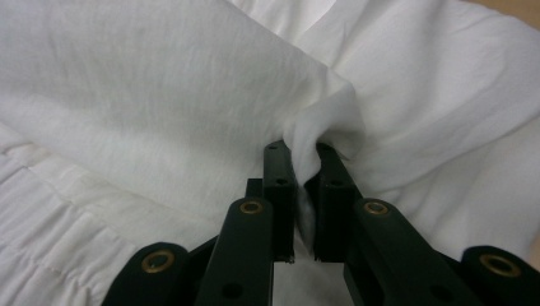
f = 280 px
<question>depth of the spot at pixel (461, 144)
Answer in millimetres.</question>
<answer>It's 123 millimetres away.</answer>
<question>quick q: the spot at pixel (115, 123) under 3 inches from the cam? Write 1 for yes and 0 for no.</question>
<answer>0</answer>
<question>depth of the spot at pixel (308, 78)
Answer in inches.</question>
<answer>It's about 4.9 inches away.</answer>
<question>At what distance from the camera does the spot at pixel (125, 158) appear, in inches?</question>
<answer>Around 5.2 inches.</answer>
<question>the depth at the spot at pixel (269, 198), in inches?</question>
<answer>About 3.0 inches from the camera.</answer>
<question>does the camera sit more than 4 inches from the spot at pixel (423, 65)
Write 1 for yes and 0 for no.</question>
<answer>1</answer>
